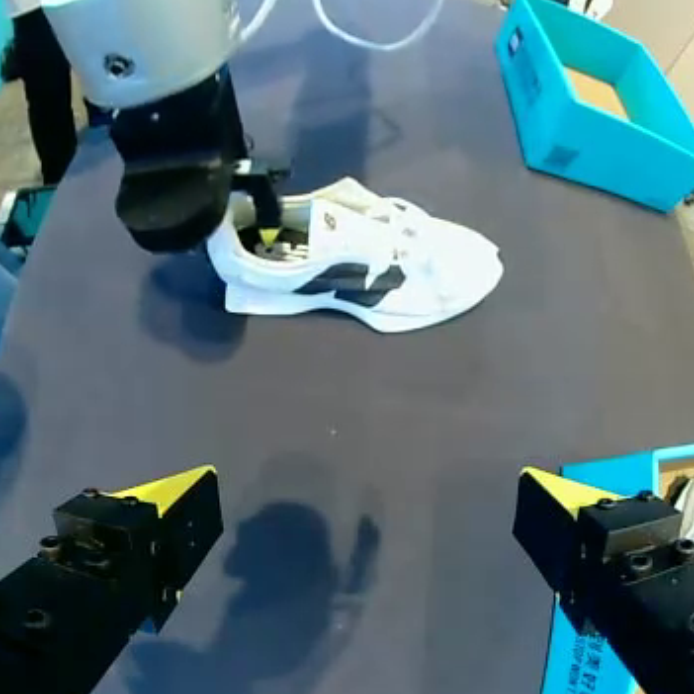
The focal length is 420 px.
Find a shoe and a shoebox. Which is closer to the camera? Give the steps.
Shoe: pixel (362, 254), depth ≈ 35.0 cm
Shoebox: pixel (604, 123), depth ≈ 43.5 cm
Depths: 35.0 < 43.5
Answer: shoe
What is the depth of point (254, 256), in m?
0.342
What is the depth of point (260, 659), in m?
0.286
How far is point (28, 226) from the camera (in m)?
0.873
